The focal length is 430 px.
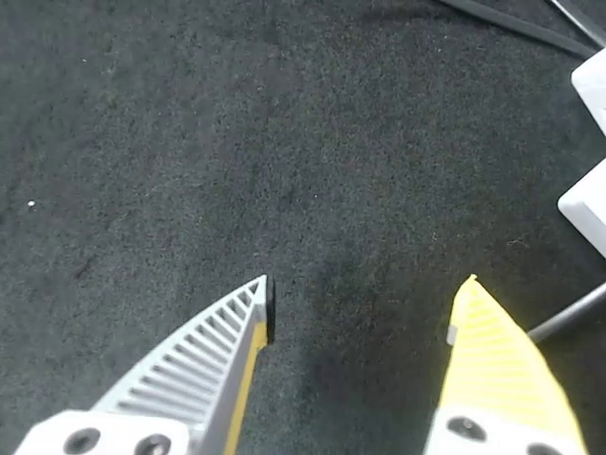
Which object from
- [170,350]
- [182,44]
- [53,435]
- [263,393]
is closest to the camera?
[53,435]

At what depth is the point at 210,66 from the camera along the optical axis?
0.176 metres

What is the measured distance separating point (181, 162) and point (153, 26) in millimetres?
60

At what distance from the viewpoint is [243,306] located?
4.46 inches

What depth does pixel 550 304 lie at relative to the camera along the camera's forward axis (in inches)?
6.11

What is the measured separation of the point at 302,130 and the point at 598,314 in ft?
0.417

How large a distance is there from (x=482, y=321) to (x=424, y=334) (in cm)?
5.6

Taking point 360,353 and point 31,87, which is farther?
point 31,87

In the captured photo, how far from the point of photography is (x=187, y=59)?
0.177 m

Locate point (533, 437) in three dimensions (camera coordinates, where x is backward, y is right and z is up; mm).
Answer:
(-69, 39, -34)

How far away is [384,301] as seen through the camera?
0.158m

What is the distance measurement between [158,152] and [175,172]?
1.1 cm

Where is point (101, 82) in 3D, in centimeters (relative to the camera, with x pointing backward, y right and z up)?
(-17.7, -7.8, 5.7)

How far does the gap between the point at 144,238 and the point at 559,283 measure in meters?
0.154

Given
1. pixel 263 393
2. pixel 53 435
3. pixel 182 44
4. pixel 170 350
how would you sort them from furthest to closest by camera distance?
pixel 182 44 → pixel 263 393 → pixel 170 350 → pixel 53 435

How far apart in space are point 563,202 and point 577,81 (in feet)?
0.147

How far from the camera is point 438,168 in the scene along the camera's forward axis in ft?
0.540

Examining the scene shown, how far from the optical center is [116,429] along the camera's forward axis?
72 mm

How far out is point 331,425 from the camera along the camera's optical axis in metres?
0.152

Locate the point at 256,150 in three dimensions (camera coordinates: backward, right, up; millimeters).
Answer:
(-169, -14, 29)

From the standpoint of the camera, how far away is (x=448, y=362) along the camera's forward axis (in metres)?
0.154

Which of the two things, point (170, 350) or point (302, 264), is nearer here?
point (170, 350)

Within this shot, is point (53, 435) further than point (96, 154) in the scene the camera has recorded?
No
